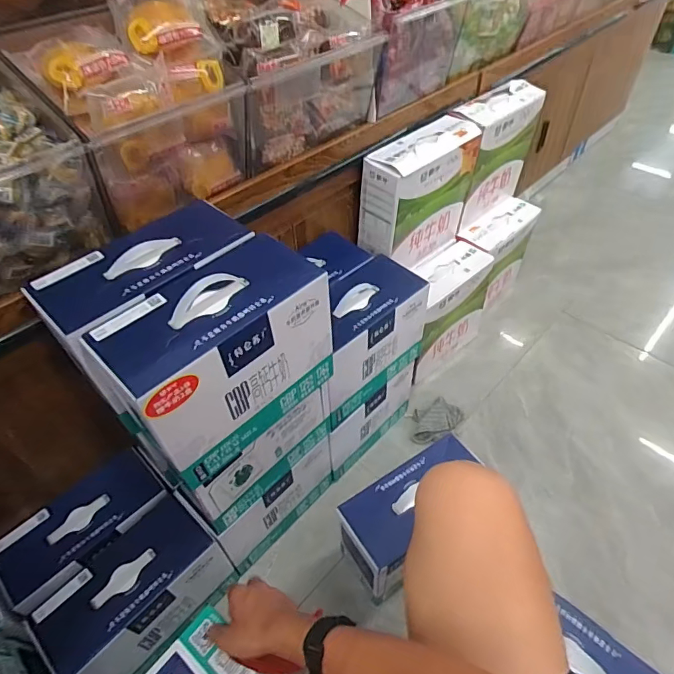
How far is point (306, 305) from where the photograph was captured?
0.60 m

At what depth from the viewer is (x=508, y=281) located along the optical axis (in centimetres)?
136.5

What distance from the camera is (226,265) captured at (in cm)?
60.8

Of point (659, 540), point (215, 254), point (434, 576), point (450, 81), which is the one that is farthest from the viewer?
point (450, 81)

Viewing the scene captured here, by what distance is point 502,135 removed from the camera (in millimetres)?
1048

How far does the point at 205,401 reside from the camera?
21.69 inches

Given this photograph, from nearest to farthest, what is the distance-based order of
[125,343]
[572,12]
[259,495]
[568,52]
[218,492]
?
[125,343]
[218,492]
[259,495]
[572,12]
[568,52]

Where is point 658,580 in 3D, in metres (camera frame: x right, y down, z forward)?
(0.604, 0.457, 0.871)

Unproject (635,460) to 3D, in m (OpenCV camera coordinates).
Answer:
(0.663, 0.273, 1.030)

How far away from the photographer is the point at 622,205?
1.79m

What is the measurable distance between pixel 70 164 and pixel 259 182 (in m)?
0.31

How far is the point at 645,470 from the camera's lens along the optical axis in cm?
101.1

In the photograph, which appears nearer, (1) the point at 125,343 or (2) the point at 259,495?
(1) the point at 125,343

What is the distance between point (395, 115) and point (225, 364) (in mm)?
680

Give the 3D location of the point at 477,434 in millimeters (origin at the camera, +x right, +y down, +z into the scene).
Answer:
(327, 227, 1087)

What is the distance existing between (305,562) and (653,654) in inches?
25.03

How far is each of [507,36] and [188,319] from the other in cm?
101.6

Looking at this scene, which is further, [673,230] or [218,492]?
[673,230]

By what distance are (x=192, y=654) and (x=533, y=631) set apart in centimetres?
45.6

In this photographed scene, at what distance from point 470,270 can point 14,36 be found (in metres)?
0.90

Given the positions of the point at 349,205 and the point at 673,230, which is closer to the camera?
the point at 349,205

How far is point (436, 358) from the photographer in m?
1.21

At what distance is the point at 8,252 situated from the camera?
23.32 inches
